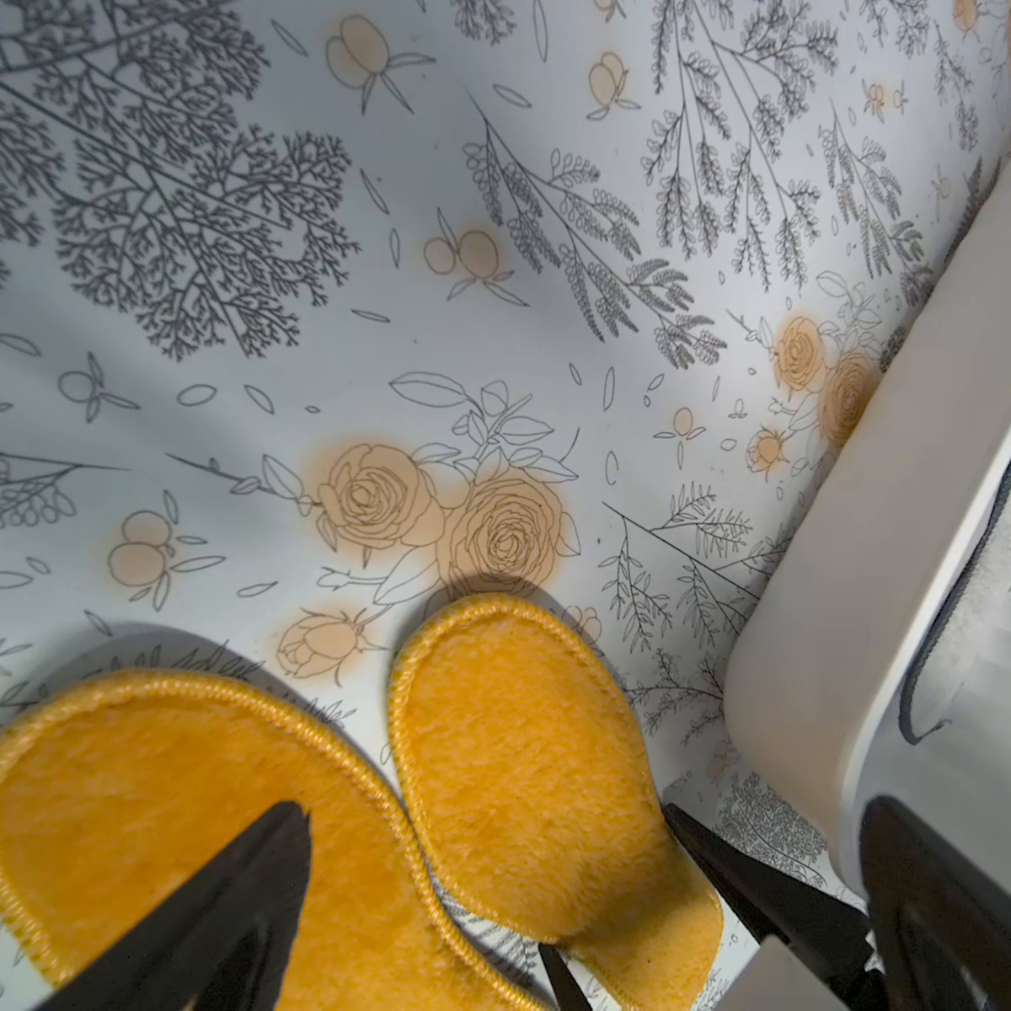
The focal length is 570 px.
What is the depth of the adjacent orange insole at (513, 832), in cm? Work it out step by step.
Real span ≈ 8.5 cm
Edge pixels: (433, 869), (649, 770)
Span in the image = sqrt((649 - 433)^2 + (869 - 770)^2) = 238 px
Depth = focal length * real span / span in the image = 570 * 8.5 / 238 = 20.4 cm
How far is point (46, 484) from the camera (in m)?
0.12
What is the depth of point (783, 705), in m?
0.20
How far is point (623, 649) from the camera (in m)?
0.21
